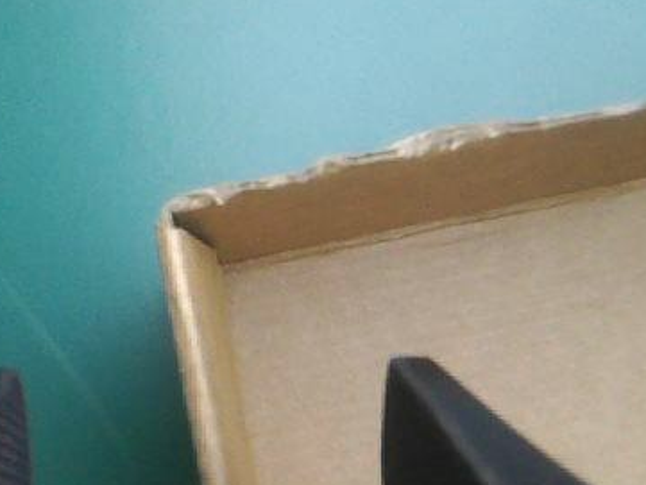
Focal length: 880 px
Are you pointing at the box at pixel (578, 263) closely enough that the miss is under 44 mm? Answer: no
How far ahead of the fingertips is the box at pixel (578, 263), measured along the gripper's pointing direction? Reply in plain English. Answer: In the pointing direction, the distance still to close between the jaws and the box at pixel (578, 263) is 87 mm.
